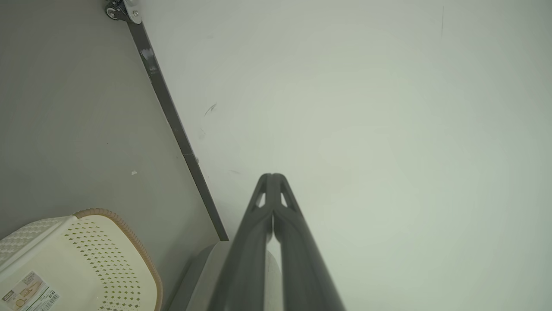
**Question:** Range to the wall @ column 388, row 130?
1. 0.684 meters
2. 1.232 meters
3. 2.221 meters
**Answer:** 1

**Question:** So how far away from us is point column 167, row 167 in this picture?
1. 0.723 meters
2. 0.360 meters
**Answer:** 1

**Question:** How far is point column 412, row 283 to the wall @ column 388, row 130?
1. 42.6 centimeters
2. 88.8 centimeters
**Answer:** 2

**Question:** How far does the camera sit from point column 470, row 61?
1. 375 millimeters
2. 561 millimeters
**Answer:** 2

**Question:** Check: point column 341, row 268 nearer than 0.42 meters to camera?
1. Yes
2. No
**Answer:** 2

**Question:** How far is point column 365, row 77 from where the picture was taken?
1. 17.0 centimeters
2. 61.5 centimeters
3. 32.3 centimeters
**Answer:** 2

